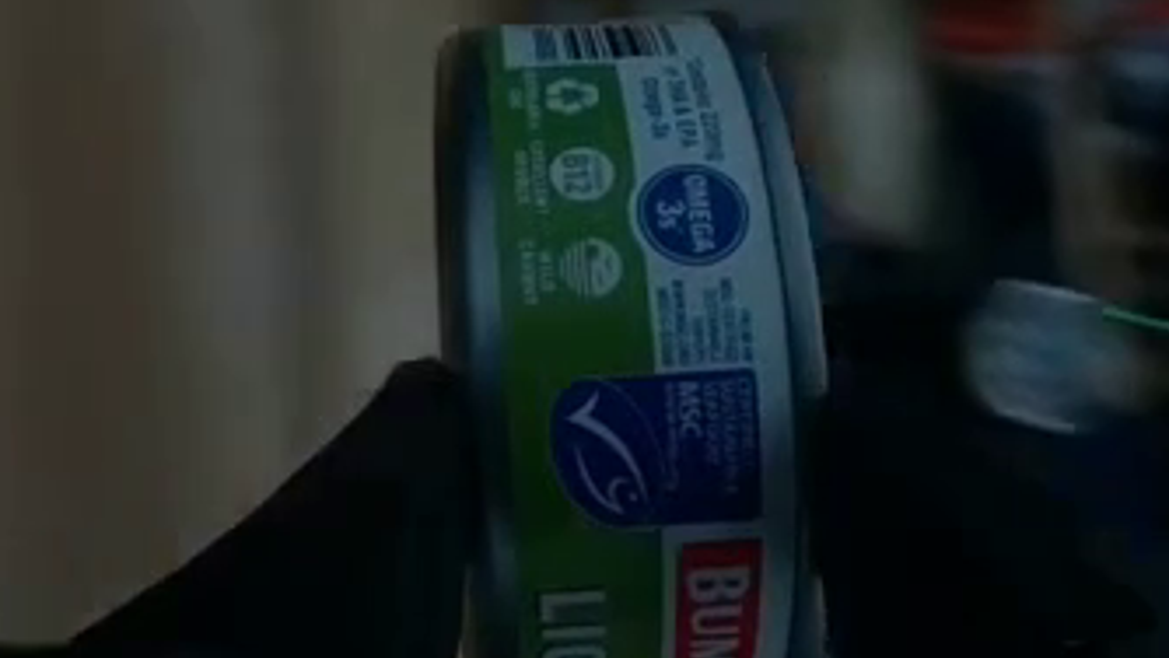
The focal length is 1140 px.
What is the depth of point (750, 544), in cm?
9.7
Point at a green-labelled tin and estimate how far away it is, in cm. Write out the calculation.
Pixel: (628, 274)
Endpoints: (471, 386), (823, 361)
Size in pixels = sqrt((823 - 471)**2 + (386 - 361)**2) = 353 px
Actual size ~ 3.0 cm
Depth = focal length * actual size / size in pixels = 1140 * 3.0 / 353 = 9.7 cm
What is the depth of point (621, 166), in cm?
10.2
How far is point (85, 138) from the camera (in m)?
0.35
